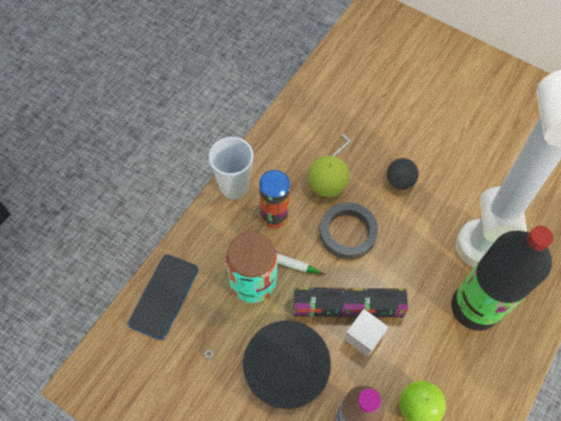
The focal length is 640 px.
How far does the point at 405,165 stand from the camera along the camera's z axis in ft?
3.892

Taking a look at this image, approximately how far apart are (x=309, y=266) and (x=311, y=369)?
0.184 m

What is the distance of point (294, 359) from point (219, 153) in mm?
392

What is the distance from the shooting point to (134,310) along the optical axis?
1112 mm

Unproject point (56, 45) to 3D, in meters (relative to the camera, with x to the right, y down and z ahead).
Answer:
(-0.882, -0.649, 2.514)

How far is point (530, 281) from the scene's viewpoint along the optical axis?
35.34 inches

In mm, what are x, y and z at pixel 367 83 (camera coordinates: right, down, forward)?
(185, -268, 1346)

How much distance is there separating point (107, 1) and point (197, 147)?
2.661 ft

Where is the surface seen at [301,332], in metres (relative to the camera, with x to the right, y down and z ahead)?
(0.037, 0.209, 1.093)

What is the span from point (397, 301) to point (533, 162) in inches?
13.55

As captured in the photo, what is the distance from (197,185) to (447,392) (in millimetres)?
1372

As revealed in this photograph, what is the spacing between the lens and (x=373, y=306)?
1.080 meters

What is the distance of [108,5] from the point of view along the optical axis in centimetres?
261.1

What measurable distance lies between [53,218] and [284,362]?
4.500 ft

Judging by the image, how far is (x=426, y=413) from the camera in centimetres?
98.7

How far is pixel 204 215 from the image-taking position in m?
1.204

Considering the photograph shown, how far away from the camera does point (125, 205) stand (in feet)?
7.237

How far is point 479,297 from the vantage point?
1002mm
